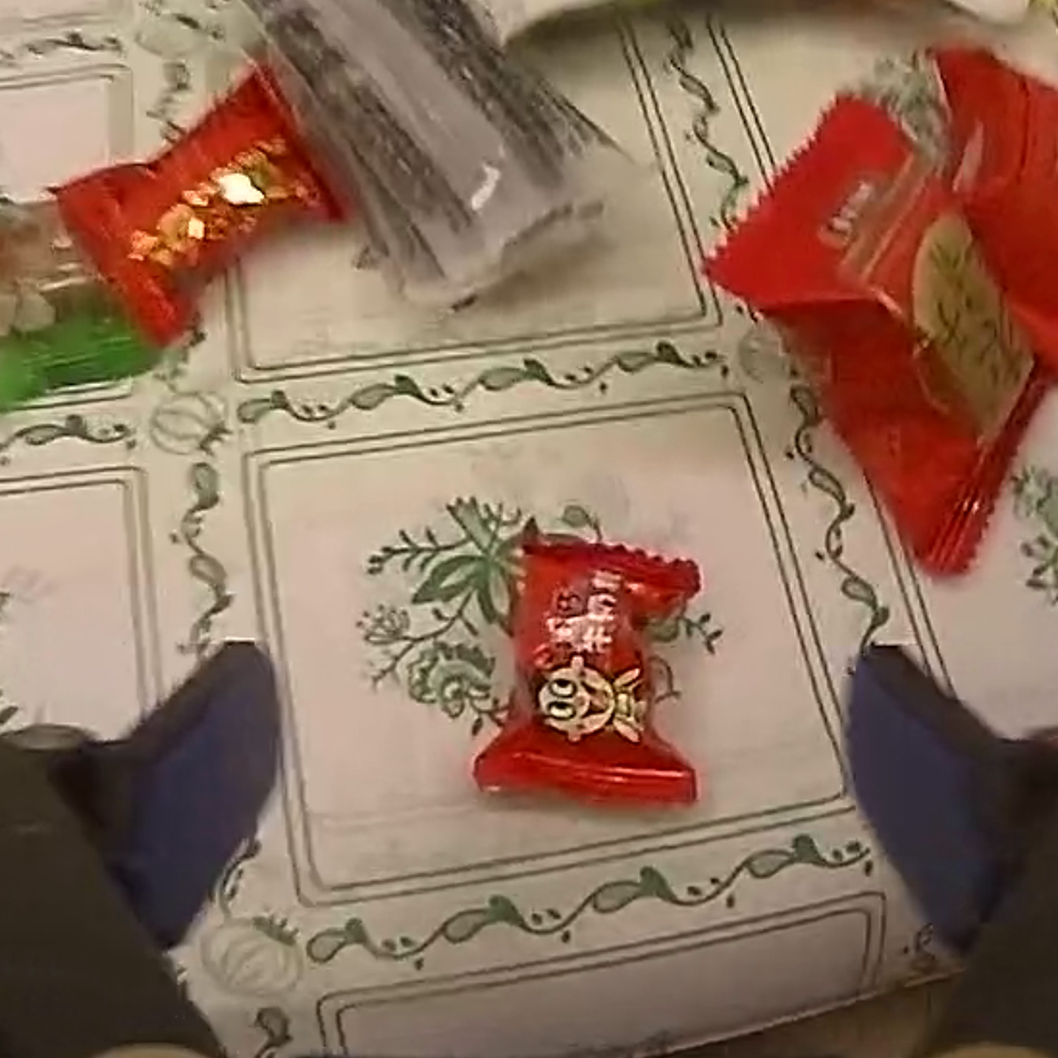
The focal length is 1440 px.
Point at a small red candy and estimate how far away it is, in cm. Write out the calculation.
Position in the image: (592, 604)
Endpoints: (582, 797), (624, 548)
Span in the image = sqrt((624 - 582)**2 + (797 - 548)**2) = 253 px
Real span ~ 3.7 cm
Depth = focal length * real span / span in the image = 1440 * 3.7 / 253 = 21.1 cm
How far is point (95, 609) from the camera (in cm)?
21.3
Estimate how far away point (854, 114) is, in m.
0.237
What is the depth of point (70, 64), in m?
0.271
